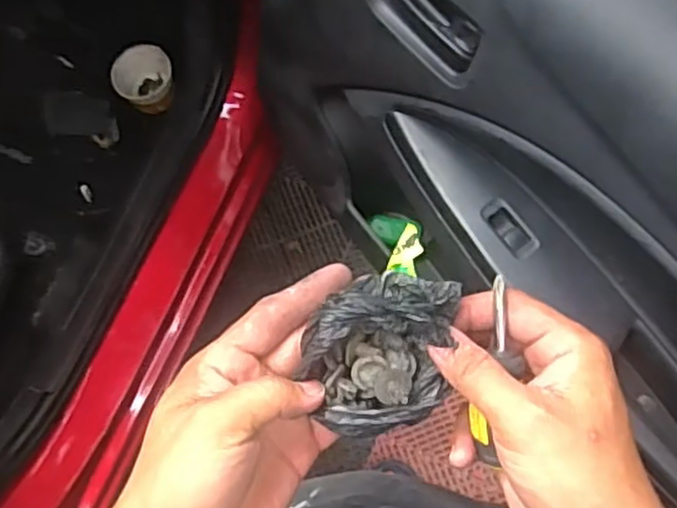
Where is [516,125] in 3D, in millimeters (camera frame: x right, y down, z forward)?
(138, -100, 539)

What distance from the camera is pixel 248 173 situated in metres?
1.111

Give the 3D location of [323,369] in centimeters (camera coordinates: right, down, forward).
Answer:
(-0.7, 6.0, 35.9)

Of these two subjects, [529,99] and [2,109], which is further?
[2,109]

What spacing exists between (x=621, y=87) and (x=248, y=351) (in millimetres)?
285

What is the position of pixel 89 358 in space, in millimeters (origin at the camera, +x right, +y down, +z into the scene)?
(-352, 148, 984)

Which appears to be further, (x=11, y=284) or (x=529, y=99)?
(x=11, y=284)

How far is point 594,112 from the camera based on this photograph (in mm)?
465

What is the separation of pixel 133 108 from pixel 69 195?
17.5 cm

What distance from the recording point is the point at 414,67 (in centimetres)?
59.2

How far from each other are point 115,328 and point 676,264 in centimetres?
77.0

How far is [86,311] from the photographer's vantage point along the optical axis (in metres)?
0.999

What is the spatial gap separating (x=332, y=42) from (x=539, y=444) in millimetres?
466

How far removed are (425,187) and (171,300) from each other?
1.794ft

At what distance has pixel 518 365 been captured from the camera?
347mm

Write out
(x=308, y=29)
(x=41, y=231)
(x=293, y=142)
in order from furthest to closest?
(x=41, y=231), (x=293, y=142), (x=308, y=29)

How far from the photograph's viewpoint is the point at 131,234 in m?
1.025

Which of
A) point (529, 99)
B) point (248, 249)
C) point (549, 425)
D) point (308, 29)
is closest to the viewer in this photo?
point (549, 425)

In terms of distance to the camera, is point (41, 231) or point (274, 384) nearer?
point (274, 384)

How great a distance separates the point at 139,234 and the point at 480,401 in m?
0.801

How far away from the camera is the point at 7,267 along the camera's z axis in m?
1.016

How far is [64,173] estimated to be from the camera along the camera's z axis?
1136 mm

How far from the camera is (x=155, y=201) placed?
41.22 inches
